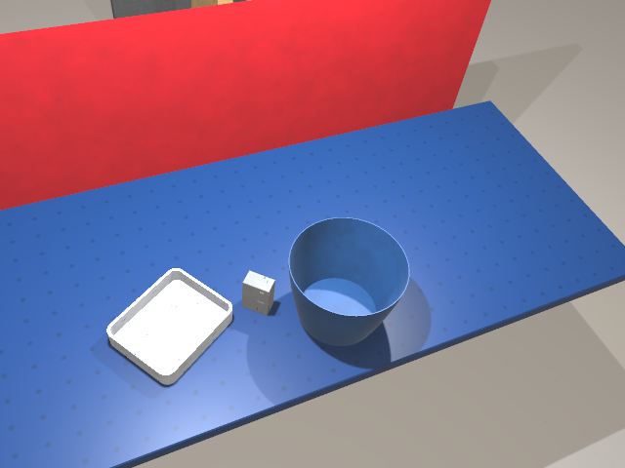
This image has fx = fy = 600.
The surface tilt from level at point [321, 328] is 79°.
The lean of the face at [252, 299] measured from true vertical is 0°.
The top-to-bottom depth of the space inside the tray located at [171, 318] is 3.0 centimetres.
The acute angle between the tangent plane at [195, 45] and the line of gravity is 0°.
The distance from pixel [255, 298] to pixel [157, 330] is 17.6 centimetres.
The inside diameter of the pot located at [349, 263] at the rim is 19.9 centimetres.
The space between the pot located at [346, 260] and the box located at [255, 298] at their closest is 2.8 centimetres.
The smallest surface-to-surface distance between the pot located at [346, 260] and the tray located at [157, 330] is 10.8 centimetres.
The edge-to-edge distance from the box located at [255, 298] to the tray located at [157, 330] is 2.4 centimetres.
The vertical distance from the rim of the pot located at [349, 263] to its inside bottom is 14.6 centimetres.
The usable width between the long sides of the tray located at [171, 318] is 13.3 centimetres.
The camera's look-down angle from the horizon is 50°.
